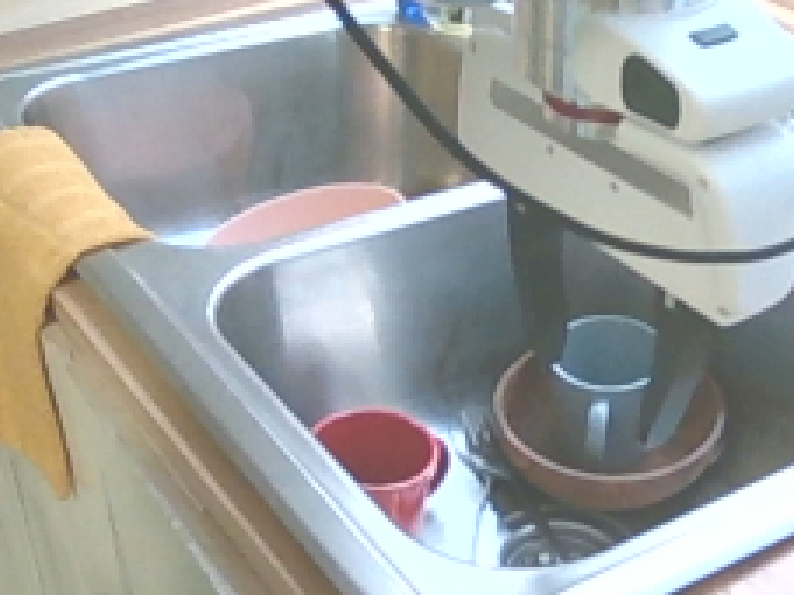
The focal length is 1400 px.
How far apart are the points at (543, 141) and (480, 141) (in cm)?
5.3
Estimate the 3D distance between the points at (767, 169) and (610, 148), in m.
0.081
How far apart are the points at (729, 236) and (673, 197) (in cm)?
4.0
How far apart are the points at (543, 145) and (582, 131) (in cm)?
2.8
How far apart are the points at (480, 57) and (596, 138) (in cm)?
8.2
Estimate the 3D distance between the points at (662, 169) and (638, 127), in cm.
2.5
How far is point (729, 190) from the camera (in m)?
0.523
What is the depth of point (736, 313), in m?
0.556
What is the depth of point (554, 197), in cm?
63.0
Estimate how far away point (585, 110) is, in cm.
57.0
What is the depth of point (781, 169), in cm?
53.4
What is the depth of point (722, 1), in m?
0.543
